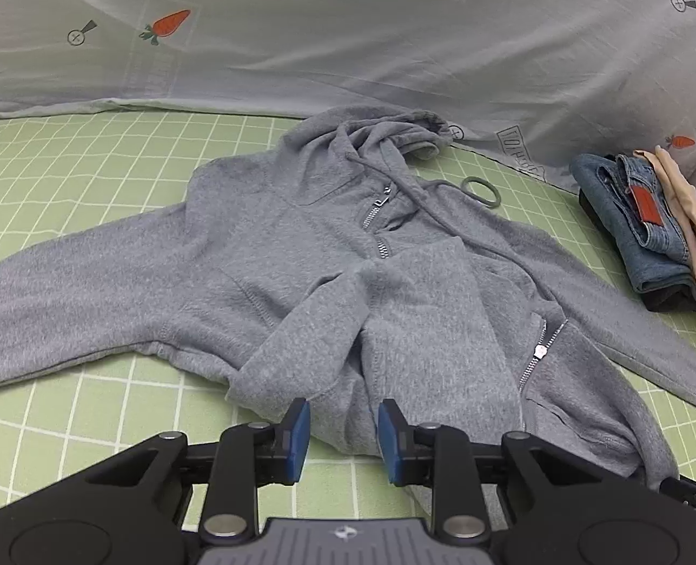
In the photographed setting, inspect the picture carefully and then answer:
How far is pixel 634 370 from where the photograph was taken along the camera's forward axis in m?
0.358

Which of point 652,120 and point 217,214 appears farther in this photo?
point 652,120

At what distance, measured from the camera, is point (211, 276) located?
0.998ft

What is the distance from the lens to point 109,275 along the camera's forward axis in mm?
292

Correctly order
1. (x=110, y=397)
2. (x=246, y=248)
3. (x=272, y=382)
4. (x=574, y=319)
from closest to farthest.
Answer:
(x=272, y=382) < (x=110, y=397) < (x=246, y=248) < (x=574, y=319)

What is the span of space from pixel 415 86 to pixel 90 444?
585 mm

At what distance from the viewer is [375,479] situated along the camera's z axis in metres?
0.230

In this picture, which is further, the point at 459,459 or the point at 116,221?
the point at 116,221

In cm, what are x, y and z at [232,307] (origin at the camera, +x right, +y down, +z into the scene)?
(-8.4, 1.7, 28.5)

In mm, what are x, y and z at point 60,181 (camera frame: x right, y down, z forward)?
(-320, -120, 360)

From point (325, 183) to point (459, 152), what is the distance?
27.6 centimetres

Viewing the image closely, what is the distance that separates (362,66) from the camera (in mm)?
527

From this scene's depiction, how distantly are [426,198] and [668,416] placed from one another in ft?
1.217

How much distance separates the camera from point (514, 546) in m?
0.049

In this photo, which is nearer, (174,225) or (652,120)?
(174,225)

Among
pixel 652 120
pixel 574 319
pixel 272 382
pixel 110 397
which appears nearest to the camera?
pixel 272 382

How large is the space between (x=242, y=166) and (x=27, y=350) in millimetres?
259

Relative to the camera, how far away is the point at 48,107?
445mm

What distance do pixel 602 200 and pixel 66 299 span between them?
62.6 centimetres

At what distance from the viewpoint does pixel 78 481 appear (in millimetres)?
61

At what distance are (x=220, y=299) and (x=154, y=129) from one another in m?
0.320

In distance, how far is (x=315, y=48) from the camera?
50.1 centimetres

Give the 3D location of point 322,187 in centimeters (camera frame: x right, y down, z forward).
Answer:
(-2.7, -10.0, 41.4)
